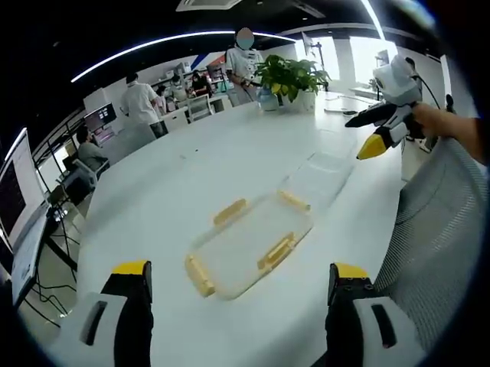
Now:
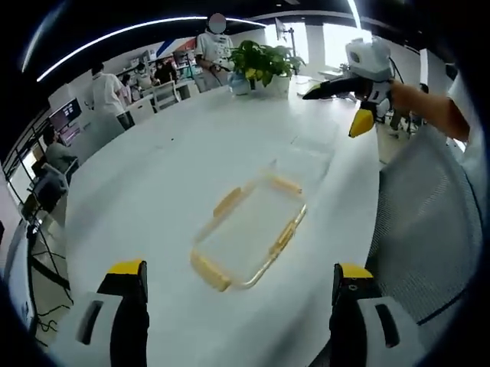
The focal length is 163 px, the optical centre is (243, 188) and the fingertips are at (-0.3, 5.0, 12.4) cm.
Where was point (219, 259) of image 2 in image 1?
[210, 266]
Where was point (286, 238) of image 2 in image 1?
[280, 254]
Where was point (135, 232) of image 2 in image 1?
[145, 233]
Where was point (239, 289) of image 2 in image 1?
[222, 298]
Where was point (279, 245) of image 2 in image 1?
[271, 260]
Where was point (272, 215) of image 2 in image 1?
[273, 230]
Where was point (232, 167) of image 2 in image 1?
[245, 180]
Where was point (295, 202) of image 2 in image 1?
[300, 219]
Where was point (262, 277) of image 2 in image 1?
[248, 291]
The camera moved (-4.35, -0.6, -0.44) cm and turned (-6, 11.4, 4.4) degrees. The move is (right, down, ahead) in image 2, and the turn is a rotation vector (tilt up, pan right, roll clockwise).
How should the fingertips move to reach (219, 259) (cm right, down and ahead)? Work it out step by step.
Match in image 1: (210, 266)
Lens distortion: small
Without the rotation = (210, 266) rotated by (6, -11.4, -4.4) degrees = (182, 253)
Disparity in x = 182 − 219 = -37 px
Pixels from centre = 182 − 243 = -61 px
Depth = (focal length × move right − pixels from centre × move ahead) ÷ disparity = (163 × (-4.35) − (-61) × (-0.44)) ÷ (-37) = (-709.05 − 26.84) ÷ (-37) = -735.89 ÷ (-37) = 19.9 cm
Right of the camera ≈ -3.2 cm
Down from the camera ≈ 9.3 cm
Offset = (right, down, depth) − fingertips = (-3.2, 9.3, 19.9) − (-0.3, 5.0, 12.4) = (-2.9, 4.3, 7.5) cm
Between the fingers? no
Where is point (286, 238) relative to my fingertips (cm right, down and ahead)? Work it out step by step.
Match in image 1: (280, 254)
Lens distortion: small
Without the rotation = (280, 254) rotated by (6, -11.4, -4.4) degrees = (250, 232)
Disparity in x = 250 − 286 = -36 px
Pixels from centre = 250 − 243 = 7 px
Depth = (focal length × move right − pixels from centre × move ahead) ÷ disparity = (163 × (-4.35) − 7 × (-0.44)) ÷ (-36) = (-709.05 − (-3.08)) ÷ (-36) = -705.97 ÷ (-36) = 19.6 cm
Right of the camera ≈ 5.5 cm
Down from the camera ≈ 6.3 cm
Offset = (right, down, depth) − fingertips = (5.5, 6.3, 19.6) − (-0.3, 5.0, 12.4) = (5.8, 1.3, 7.2) cm
Between the fingers? no
